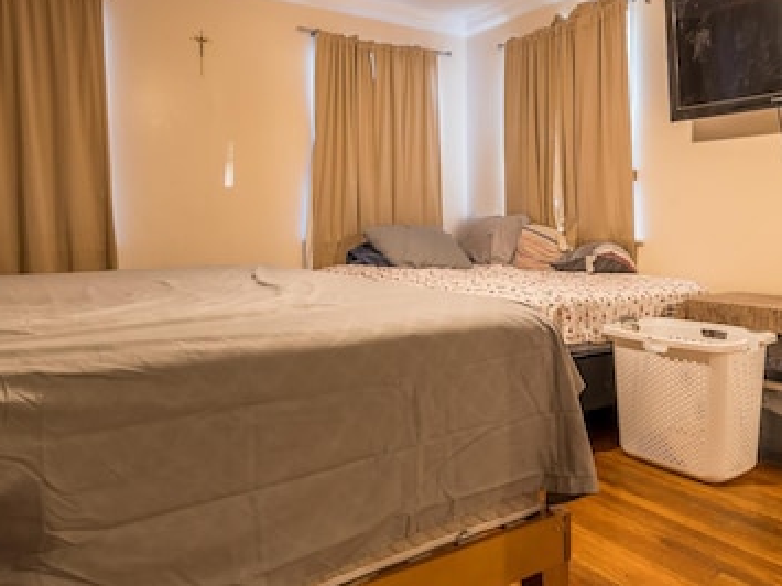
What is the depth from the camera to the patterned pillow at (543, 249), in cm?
366.6
